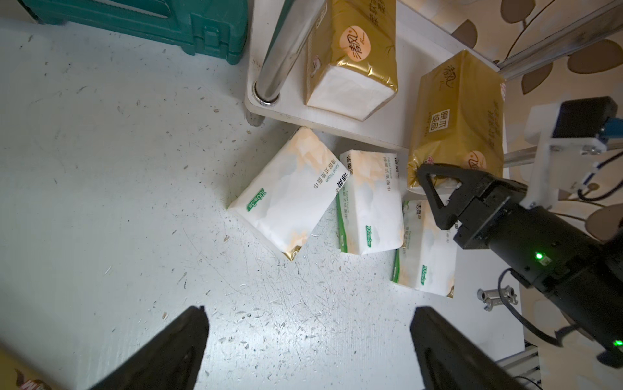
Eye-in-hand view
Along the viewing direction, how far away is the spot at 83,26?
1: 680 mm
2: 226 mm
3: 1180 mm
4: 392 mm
2
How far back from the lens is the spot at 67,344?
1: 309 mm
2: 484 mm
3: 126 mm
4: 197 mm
4
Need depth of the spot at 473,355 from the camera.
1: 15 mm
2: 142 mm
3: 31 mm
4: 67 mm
4
